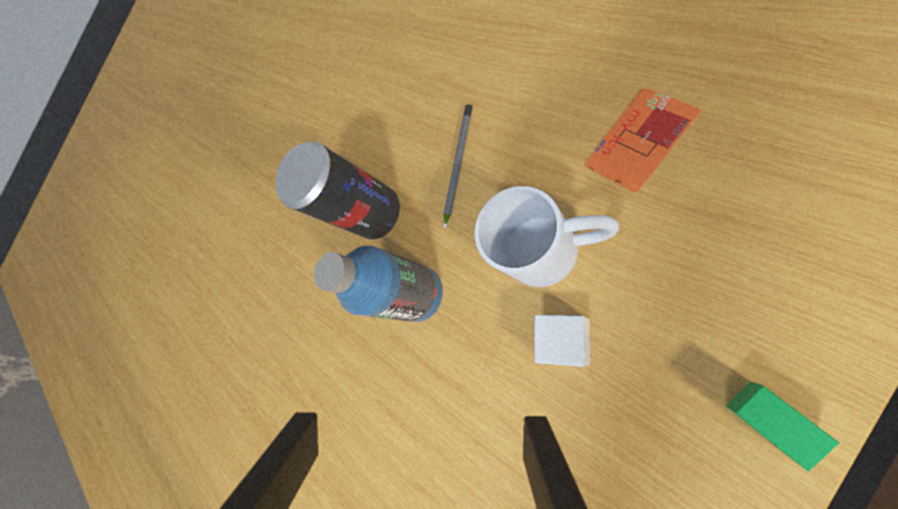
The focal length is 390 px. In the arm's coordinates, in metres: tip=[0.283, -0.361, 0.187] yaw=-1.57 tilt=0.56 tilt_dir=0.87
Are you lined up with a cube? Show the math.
Cube: at (561, 340)
Where the gripper would land: (561, 381)
Offset right in the picture ≈ 0.009 m
Offset up in the picture ≈ 0.034 m
Picture right, in the arm's axes = (cos(yaw), sin(yaw)) = (cos(-1.57), sin(-1.57)) = (0.001, -1.000)
Picture up, in the arm's axes = (-sin(yaw), cos(yaw)) = (1.000, 0.001)
Move = offset right × picture right + offset up × picture up = 0.009 × (0.001, -1.000) + 0.034 × (1.000, 0.001) = (0.034, -0.009) m
Goal = tip + move = (0.283, -0.361) + (0.034, -0.009) = (0.317, -0.370) m
Length of the move = √(0.034² + (-0.009)²) = 0.035 m
Lined up (within 0.02 m)? 0.035 ≥ 0.02, so no
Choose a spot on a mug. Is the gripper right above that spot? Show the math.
Mug: at (532, 232)
Where the gripper would land: (561, 381)
Offset right in the picture ≈ -0.019 m
Offset up in the picture ≈ 0.133 m
Picture right, in the arm's axes = (cos(yaw), sin(yaw)) = (cos(-1.57), sin(-1.57)) = (0.001, -1.000)
Picture up, in the arm's axes = (-sin(yaw), cos(yaw)) = (1.000, 0.001)
Move = offset right × picture right + offset up × picture up = -0.019 × (0.001, -1.000) + 0.133 × (1.000, 0.001) = (0.133, 0.019) m
Goal = tip + move = (0.283, -0.361) + (0.133, 0.019) = (0.416, -0.342) m
Length of the move = √(0.133² + 0.019²) = 0.134 m
Lined up (within 0.02 m)? 0.134 ≥ 0.02, so no
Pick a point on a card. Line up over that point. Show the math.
Card: at (641, 139)
Where the gripper would land: (561, 381)
Offset right in the picture ≈ 0.080 m
Offset up in the picture ≈ 0.208 m
Picture right, in the arm's axes = (cos(yaw), sin(yaw)) = (cos(-1.57), sin(-1.57)) = (0.001, -1.000)
Picture up, in the arm's axes = (-sin(yaw), cos(yaw)) = (1.000, 0.001)
Move = offset right × picture right + offset up × picture up = 0.080 × (0.001, -1.000) + 0.208 × (1.000, 0.001) = (0.208, -0.080) m
Goal = tip + move = (0.283, -0.361) + (0.208, -0.080) = (0.491, -0.441) m
Length of the move = √(0.208² + (-0.080)²) = 0.223 m
Lined up before the move (within 0.02 m)? 0.223 ≥ 0.02, so no
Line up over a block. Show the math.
Block: at (783, 425)
Where the gripper would land: (561, 381)
Offset right in the picture ≈ 0.136 m
Offset up in the picture ≈ -0.016 m
Picture right, in the arm's axes = (cos(yaw), sin(yaw)) = (cos(-1.57), sin(-1.57)) = (0.001, -1.000)
Picture up, in the arm's axes = (-sin(yaw), cos(yaw)) = (1.000, 0.001)
Move = offset right × picture right + offset up × picture up = 0.136 × (0.001, -1.000) + (-0.016) × (1.000, 0.001) = (-0.016, -0.136) m
Goal = tip + move = (0.283, -0.361) + (-0.016, -0.136) = (0.267, -0.497) m
Length of the move = √((-0.016)² + (-0.136)²) = 0.137 m
Lined up before the move (within 0.02 m)? 0.137 ≥ 0.02, so no
